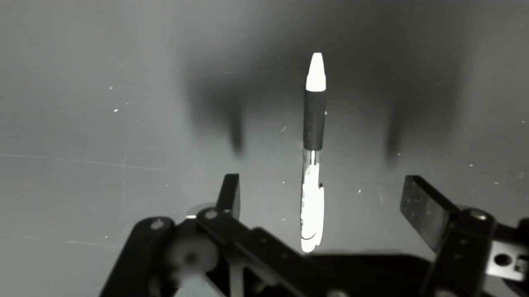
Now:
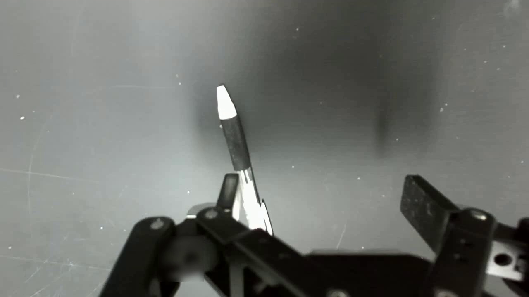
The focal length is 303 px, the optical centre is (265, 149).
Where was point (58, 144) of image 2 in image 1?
[150, 137]
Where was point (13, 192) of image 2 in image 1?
[108, 184]
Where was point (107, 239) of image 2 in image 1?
hidden
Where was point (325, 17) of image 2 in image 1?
out of view
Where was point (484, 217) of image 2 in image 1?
on the gripper
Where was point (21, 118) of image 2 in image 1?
[115, 110]
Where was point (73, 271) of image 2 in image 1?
hidden
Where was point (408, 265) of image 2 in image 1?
on the gripper
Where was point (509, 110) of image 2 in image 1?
out of view
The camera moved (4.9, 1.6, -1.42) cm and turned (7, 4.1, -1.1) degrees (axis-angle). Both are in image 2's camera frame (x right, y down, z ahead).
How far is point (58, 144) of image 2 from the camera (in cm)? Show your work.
Same point in image 1: (150, 137)
Lens distortion: small
Corrected for the turn = (150, 137) rotated by (-7, -4.1, 1.1) degrees = (124, 172)
Parallax in x = 124 − 58 = 66 px
Pixels from centre = 124 − 265 = -141 px
Depth = (focal length × move right − pixels from centre × move ahead) / parallax = (303 × 4.9 − (-141) × (-1.42)) / 66 = (1484.7 − 200.22) / 66 = 1284.48 / 66 = 19.5 cm
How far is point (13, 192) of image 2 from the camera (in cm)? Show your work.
Same point in image 1: (108, 184)
Lens distortion: small
Corrected for the turn = (108, 184) rotated by (-7, -4.1, 1.1) degrees = (74, 221)
Parallax in x = 74 − 13 = 61 px
Pixels from centre = 74 − 265 = -191 px
Depth = (focal length × move right − pixels from centre × move ahead) / parallax = (303 × 4.9 − (-191) × (-1.42)) / 61 = (1484.7 − 271.22) / 61 = 1213.48 / 61 = 19.9 cm
